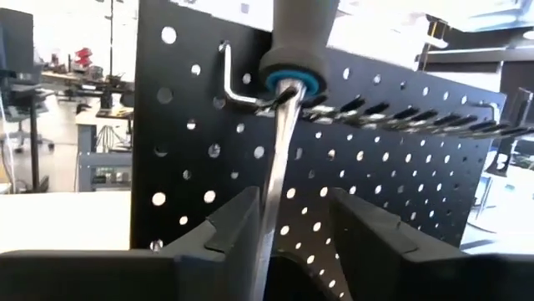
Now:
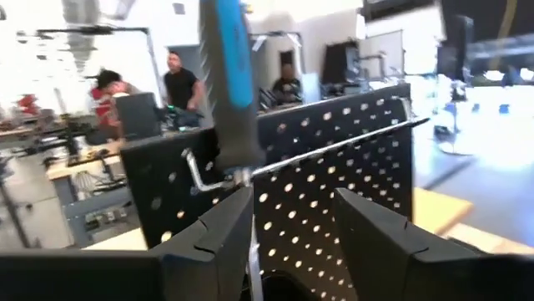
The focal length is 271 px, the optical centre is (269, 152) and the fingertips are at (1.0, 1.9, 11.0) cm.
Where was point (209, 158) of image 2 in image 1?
[251, 67]
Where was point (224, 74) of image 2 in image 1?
out of view
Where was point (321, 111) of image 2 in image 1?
[398, 77]
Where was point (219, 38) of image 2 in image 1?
out of view
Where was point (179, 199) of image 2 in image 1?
[196, 105]
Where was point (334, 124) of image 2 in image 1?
[407, 100]
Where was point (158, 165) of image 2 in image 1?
[183, 42]
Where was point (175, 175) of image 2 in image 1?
[201, 70]
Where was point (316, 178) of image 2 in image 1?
[364, 159]
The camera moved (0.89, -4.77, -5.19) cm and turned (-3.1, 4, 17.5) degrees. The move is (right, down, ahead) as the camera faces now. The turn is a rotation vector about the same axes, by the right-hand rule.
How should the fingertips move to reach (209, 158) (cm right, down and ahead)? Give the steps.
In image 1: (251, 67)
Lens distortion: small
Corrected for the turn = (251, 67) rotated by (3.1, -4, -17.5) degrees = (204, 62)
Parallax in y = 62 - 158 = -96 px
Pixels from centre = 62 - 152 = -90 px
Depth = (focal length * move down - pixels from centre * move ahead) / parallax = (271 * (-4.77) - (-90) * (-5.19)) / (-96) = (-1292.67 - 467.1) / (-96) = -1759.77 / (-96) = 18.3 cm
Right of the camera = (x - centre x) * depth / focal length = (209 - 269) * 18.3 / 271 = -4.1 cm
Down from the camera = (y - centre y) * depth / focal length = (158 - 152) * 18.3 / 271 = 0.4 cm
From the fingertips = (right, down, depth) - fingertips = (-4.1, 0.4, 18.3) - (1.0, 1.9, 11.0) = (-5.1, -1.5, 7.3) cm
If I closed now, would that point be between the fingertips? no
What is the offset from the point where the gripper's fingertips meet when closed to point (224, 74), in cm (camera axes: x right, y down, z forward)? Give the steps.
In image 1: out of view, so can't triangulate
Estimated depth: about 17.2 cm
Right of the camera = (x - centre x) * depth / focal length = (224 - 269) * 17.2 / 271 = -2.9 cm
Down from the camera = (y - centre y) * depth / focal length = (74 - 152) * 17.2 / 271 = -5.0 cm
From the fingertips = (right, down, depth) - fingertips = (-2.9, -5.0, 17.2) - (1.0, 1.9, 11.0) = (-3.9, -6.9, 6.2) cm
If I closed now, would that point be between the fingertips? no
